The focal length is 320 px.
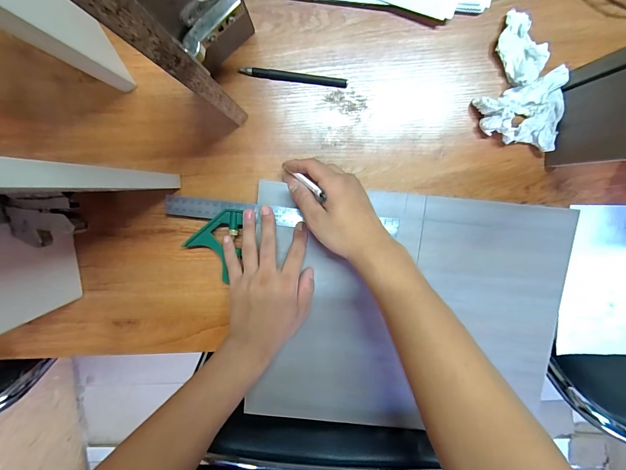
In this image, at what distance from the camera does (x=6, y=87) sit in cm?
41.1

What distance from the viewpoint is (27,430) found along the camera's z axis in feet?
3.282

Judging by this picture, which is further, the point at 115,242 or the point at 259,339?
the point at 115,242

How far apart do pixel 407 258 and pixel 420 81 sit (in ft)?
0.780

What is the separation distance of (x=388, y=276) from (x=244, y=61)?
323mm

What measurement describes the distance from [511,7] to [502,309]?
0.377 meters

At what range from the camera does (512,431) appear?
0.237 m

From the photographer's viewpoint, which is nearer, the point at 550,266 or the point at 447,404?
the point at 447,404

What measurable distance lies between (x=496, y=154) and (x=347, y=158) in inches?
7.68

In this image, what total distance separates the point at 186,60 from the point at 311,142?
216 millimetres

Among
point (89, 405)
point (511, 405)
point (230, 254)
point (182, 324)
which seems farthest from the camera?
point (89, 405)

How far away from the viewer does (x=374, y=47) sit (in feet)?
1.313

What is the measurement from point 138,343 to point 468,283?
46.9 cm

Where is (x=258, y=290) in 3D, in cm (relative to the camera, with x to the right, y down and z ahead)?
(-6.5, 6.6, 37.9)

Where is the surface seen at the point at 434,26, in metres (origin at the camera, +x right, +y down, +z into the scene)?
(0.152, -0.260, 0.396)

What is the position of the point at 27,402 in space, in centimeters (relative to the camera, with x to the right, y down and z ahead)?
(-89.7, 52.5, 99.1)

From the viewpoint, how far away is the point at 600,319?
44.2cm

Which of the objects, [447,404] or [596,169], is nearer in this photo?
[447,404]

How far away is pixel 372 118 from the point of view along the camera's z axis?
1.360 feet

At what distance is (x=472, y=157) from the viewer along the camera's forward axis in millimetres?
418

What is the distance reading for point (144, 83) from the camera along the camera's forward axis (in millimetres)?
405

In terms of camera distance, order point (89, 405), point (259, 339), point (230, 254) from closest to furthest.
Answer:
point (259, 339) < point (230, 254) < point (89, 405)

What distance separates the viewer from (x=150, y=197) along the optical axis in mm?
427
